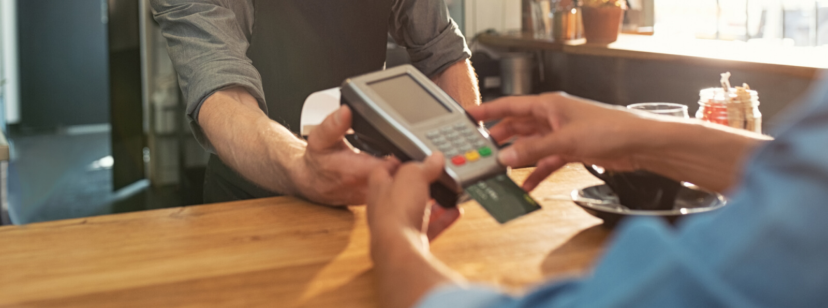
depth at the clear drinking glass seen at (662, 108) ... 101.8 cm
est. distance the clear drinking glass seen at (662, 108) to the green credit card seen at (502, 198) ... 32.1 cm
